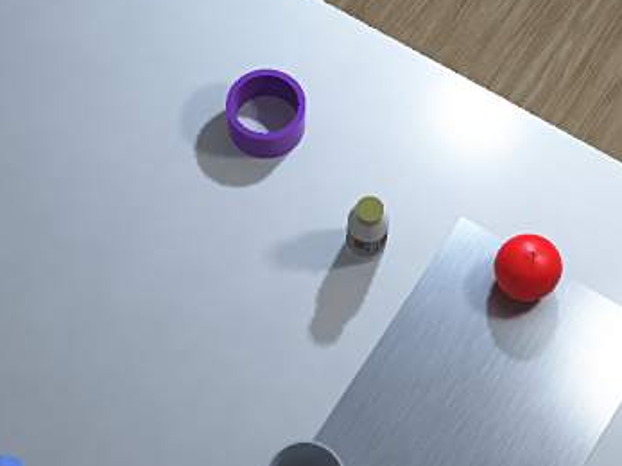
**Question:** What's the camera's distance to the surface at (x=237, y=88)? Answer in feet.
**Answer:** ~5.4 feet

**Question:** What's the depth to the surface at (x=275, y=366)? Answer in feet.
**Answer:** ~5.1 feet

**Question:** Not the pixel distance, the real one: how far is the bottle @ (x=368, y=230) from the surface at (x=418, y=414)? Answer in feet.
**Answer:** ~0.7 feet

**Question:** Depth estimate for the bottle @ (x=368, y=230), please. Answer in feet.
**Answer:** ~5.0 feet

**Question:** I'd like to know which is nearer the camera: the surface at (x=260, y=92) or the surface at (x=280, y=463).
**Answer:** the surface at (x=280, y=463)

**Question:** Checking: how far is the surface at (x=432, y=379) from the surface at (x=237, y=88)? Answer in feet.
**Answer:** ~1.3 feet

